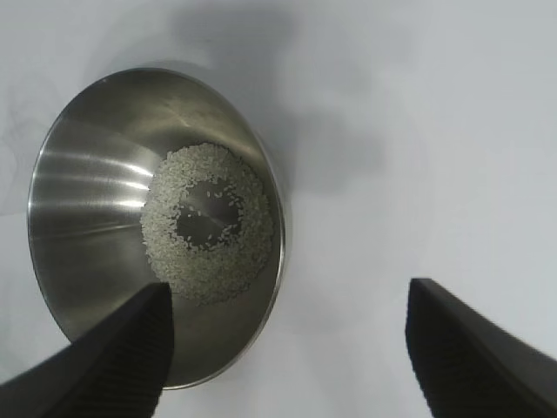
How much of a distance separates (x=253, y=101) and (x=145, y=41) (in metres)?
0.123

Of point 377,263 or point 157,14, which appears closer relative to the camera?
point 377,263

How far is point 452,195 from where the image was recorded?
318 mm

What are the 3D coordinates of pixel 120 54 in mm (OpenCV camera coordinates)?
(-149, -134, 416)

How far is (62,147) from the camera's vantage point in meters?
0.322

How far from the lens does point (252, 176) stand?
367 mm

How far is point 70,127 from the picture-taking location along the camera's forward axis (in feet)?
1.044

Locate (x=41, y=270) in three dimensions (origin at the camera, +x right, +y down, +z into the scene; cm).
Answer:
(-17.0, 5.0, 31.9)

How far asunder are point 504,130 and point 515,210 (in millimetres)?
55

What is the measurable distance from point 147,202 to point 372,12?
9.32 inches

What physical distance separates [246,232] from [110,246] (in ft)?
0.360

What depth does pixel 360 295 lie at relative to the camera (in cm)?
33.9

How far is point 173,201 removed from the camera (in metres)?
0.385

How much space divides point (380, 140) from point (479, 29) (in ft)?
0.330

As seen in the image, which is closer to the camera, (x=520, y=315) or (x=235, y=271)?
(x=520, y=315)

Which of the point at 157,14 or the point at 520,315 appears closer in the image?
the point at 520,315

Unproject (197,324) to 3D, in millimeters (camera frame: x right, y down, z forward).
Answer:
(-66, 97, 348)

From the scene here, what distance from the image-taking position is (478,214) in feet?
1.025

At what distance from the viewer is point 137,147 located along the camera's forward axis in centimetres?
36.5

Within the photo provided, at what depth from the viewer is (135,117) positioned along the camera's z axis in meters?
0.343

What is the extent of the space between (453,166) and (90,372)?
0.956ft
